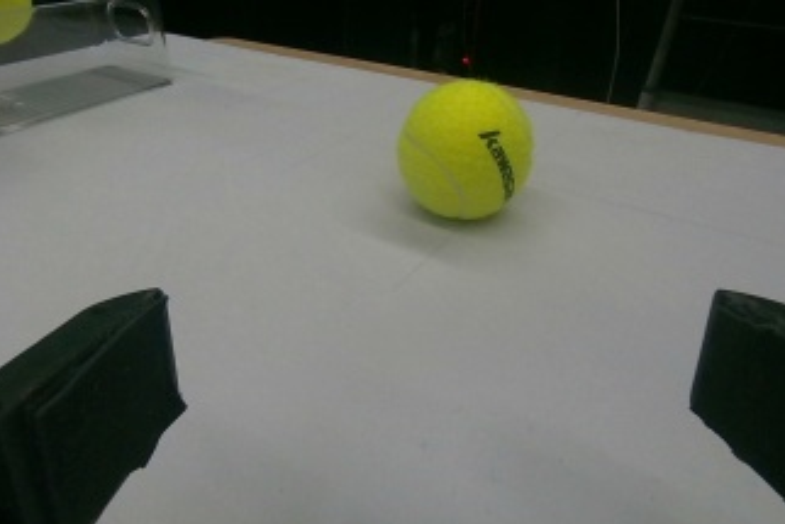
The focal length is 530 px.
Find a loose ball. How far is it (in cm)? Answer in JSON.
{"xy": [466, 149], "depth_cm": 23.2}
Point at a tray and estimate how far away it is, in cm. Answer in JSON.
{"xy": [8, 91], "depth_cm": 35.4}
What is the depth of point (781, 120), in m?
1.32
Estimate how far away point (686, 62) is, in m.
1.35
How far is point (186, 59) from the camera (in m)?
0.52
